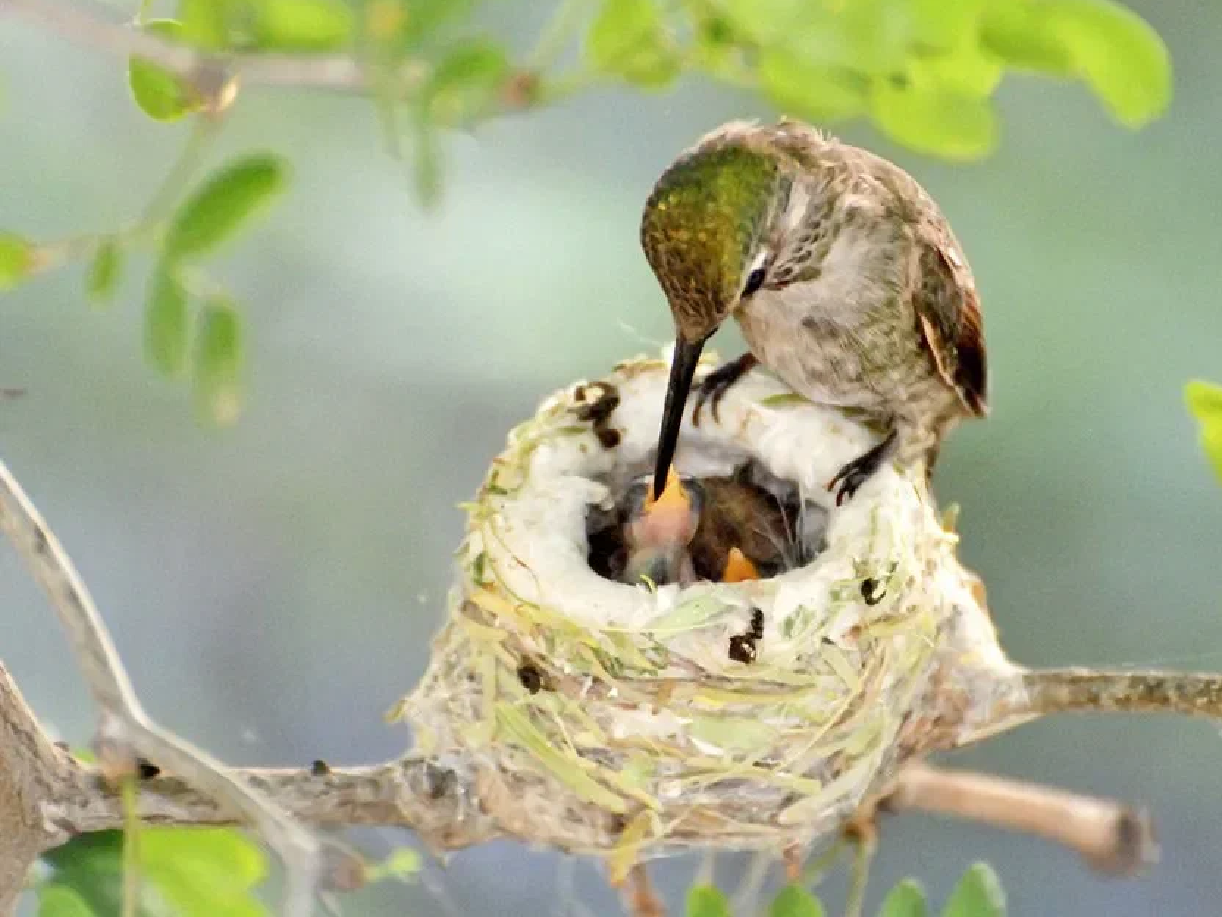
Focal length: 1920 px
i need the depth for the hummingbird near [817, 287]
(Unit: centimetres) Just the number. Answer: 15.6
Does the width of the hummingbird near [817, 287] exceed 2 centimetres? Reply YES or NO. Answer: YES
